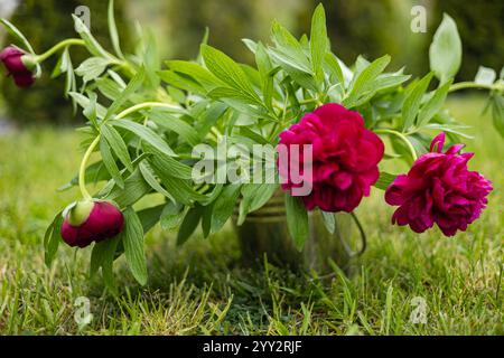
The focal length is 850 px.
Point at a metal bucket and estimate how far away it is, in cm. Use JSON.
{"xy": [283, 248], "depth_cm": 132.7}
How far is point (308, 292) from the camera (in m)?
1.206
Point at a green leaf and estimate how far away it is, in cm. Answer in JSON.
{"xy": [318, 41], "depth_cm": 108.3}
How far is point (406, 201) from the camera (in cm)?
103.6
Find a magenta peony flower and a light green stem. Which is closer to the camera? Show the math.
Magenta peony flower: pixel (335, 158), depth ~ 96.6 cm
Light green stem: pixel (98, 142), depth ~ 112.9 cm
Depths: 96.6 < 112.9
Answer: magenta peony flower
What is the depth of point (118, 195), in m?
1.101
